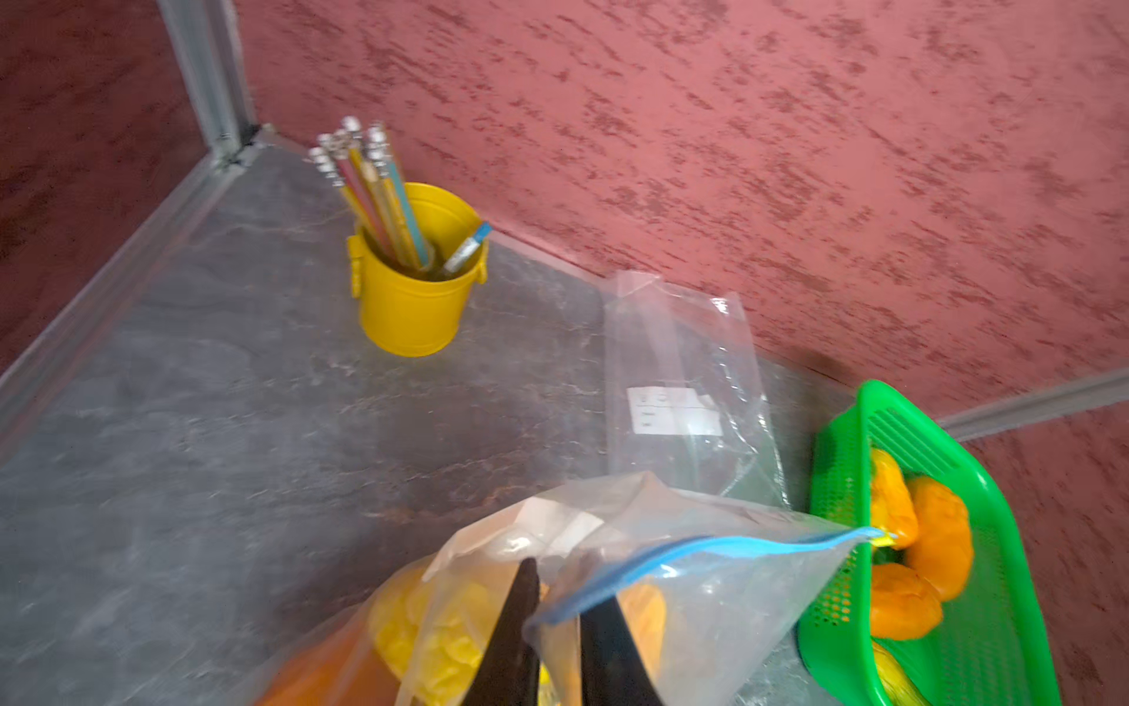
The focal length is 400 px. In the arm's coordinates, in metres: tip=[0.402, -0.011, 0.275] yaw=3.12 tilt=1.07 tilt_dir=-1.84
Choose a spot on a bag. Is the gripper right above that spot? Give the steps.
Bag: at (688, 403)
Spot straight below the gripper: (420, 596)
Gap right in the picture ≈ 0.286 m
Gap up in the picture ≈ 0.196 m
Picture right, in the arm's axes = (cos(yaw), sin(yaw)) = (cos(3.12), sin(3.12)) = (-1.000, 0.022)
Picture up, in the arm's axes = (-sin(yaw), cos(yaw)) = (-0.022, -1.000)
Move = gap right · picture right + gap up · picture up = 0.286 · (-1.000, 0.022) + 0.196 · (-0.022, -1.000) = (-0.290, -0.190) m
Goal = tip + move = (0.402, -0.011) + (-0.290, -0.190) = (0.112, -0.201) m
Distance to move = √((-0.290)² + (-0.190)²) = 0.347 m
Lined up (within 0.02 m)? 0.347 ≥ 0.02, so no
